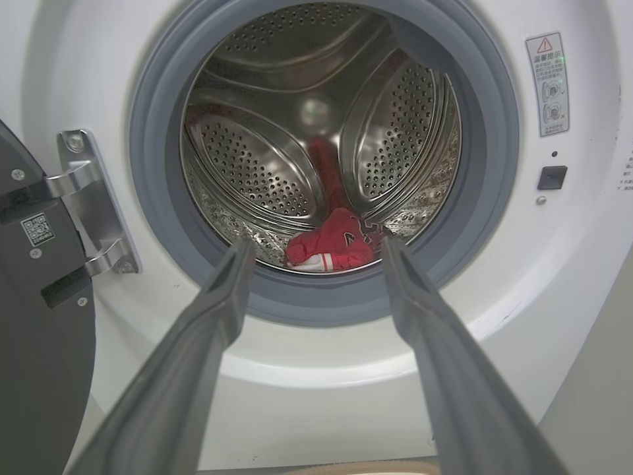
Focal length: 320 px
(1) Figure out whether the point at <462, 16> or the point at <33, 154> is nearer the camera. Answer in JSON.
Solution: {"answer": "point at <462, 16>"}
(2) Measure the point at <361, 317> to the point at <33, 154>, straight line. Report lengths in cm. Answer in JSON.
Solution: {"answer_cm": 34.1}
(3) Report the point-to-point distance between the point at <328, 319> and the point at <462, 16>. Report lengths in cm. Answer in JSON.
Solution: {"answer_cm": 31.0}
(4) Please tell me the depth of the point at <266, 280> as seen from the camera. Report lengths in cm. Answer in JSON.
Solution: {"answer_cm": 40.5}
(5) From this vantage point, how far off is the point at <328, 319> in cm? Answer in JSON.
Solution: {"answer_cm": 37.7}
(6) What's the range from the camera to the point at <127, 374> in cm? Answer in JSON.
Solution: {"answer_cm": 38.4}
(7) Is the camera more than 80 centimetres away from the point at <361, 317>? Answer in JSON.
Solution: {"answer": false}
